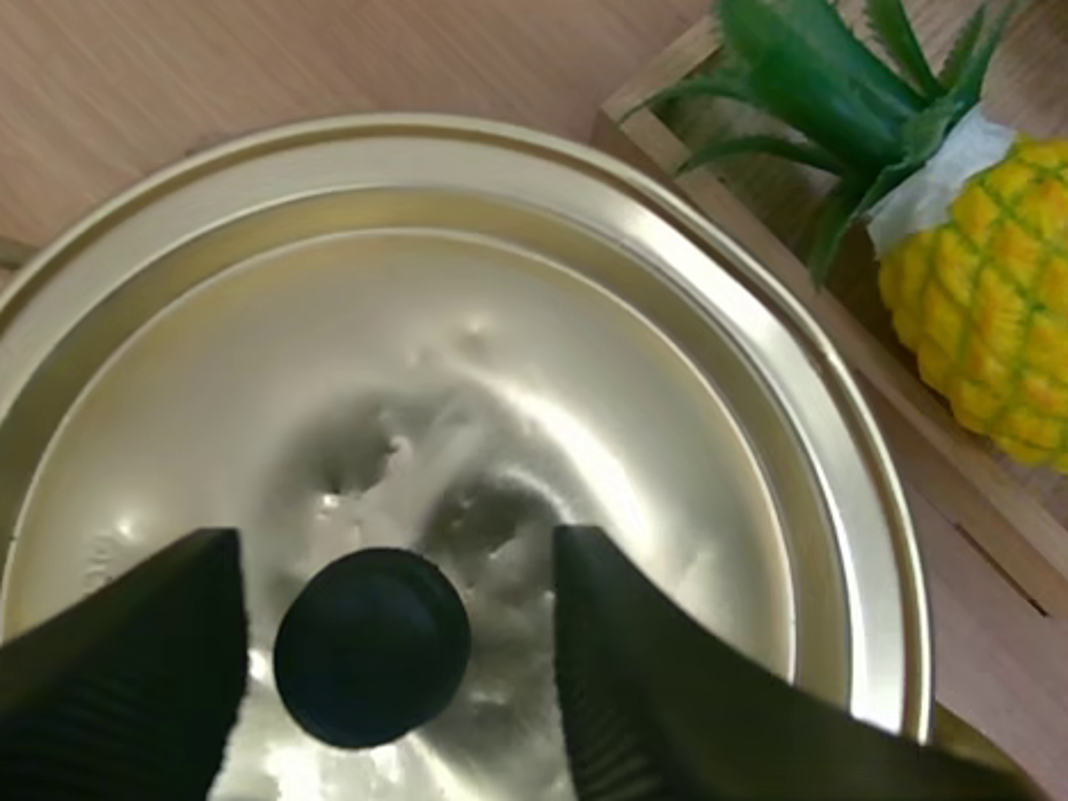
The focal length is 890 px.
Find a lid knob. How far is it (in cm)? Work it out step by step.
Pixel: (373, 646)
Endpoints: (298, 724), (445, 577)
Apparent span = √((445 - 298)² + (724 - 577)²) = 208 px
Actual span ≈ 2.7 cm
Depth = focal length × actual span / apparent span = 890 × 2.7 / 208 = 11.6 cm
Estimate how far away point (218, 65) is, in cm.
23.6
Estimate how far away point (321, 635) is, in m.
0.116
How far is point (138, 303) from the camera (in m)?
0.151
